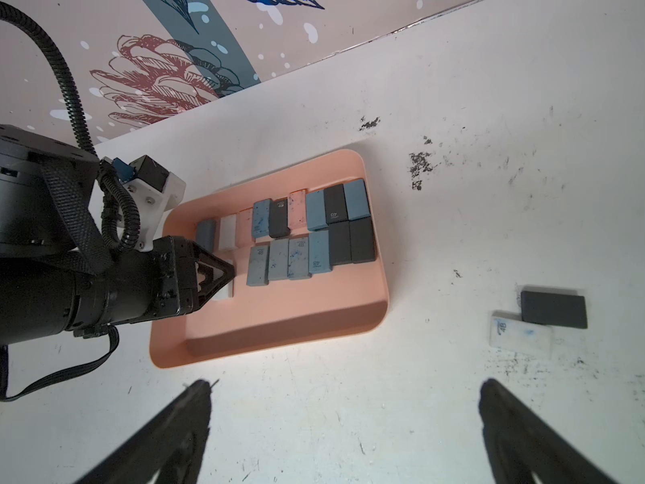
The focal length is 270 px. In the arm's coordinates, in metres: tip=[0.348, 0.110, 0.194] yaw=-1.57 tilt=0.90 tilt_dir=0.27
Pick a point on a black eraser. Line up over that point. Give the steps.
Black eraser: pixel (553, 309)
Where the gripper would land: (406, 373)
Gap right in the image ≈ 0.128 m
Gap up in the image ≈ 0.049 m
Image right, in the arm's axes = (cos(yaw), sin(yaw)) = (cos(-1.57), sin(-1.57)) = (0.001, -1.000)
Image up, in the arm's axes = (-sin(yaw), cos(yaw)) = (1.000, 0.001)
Move = gap right × image right + gap up × image up = 0.128 × (0.001, -1.000) + 0.049 × (1.000, 0.001) = (0.049, -0.128) m
New position = tip + move = (0.348, 0.110) + (0.049, -0.128) = (0.397, -0.018) m
Length of the move = √(0.049² + (-0.128)²) = 0.137 m
Already lined up (within 0.02 m)? 0.137 ≥ 0.02, so no
